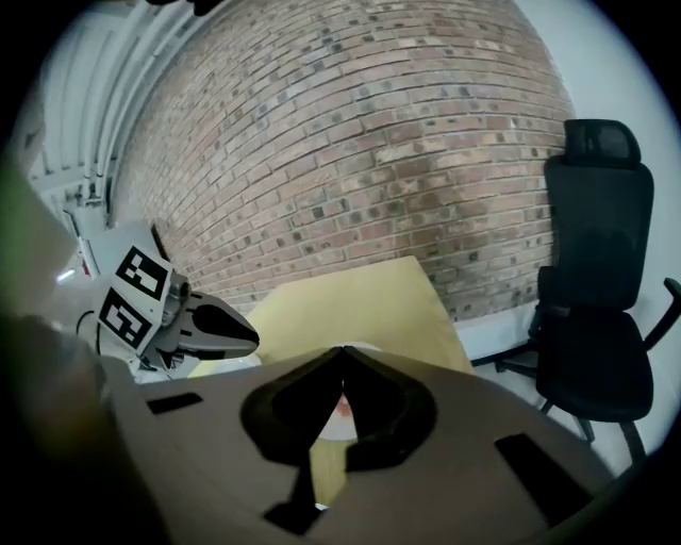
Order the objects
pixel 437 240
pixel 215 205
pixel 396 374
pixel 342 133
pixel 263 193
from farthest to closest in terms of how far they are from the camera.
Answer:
pixel 215 205, pixel 263 193, pixel 437 240, pixel 342 133, pixel 396 374

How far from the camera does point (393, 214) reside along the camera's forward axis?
0.525 metres

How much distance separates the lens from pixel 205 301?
0.181 meters

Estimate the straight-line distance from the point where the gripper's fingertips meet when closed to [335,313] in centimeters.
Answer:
28.7

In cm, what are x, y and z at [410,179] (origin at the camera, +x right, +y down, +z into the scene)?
(22.4, -28.7, 46.5)

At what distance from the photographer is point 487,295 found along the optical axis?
0.560 metres

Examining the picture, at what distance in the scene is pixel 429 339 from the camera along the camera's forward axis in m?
0.228

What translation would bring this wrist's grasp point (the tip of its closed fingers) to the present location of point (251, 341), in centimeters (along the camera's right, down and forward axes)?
(-12.3, 5.5, 9.5)

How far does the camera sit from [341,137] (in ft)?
1.473

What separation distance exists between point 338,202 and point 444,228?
38.6cm

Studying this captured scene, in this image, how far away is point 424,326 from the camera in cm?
25.7

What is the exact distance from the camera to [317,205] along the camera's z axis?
0.564 metres

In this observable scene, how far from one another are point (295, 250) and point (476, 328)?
3.032 ft

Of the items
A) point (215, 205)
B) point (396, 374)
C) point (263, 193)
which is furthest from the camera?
point (215, 205)

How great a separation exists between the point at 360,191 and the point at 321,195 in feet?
0.451

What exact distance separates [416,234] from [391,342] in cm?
41.5

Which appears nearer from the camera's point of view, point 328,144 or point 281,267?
point 328,144

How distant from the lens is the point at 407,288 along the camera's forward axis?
380 millimetres

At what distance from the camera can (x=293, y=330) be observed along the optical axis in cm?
37.3

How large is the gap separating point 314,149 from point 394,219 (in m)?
0.372

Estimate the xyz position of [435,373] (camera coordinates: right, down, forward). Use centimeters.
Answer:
(4.7, 5.3, 6.4)

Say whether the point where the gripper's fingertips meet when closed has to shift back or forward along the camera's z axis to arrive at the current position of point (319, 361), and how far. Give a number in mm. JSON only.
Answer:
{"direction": "back", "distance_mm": 21}

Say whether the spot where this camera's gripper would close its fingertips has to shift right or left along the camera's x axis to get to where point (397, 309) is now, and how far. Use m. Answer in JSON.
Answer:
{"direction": "right", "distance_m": 0.126}

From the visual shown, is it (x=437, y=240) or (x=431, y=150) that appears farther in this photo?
(x=437, y=240)

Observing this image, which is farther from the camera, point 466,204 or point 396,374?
point 466,204

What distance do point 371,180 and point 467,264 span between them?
1.584 feet

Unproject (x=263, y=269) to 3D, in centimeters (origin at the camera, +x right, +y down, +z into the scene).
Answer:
(-38.4, 1.5, 73.9)
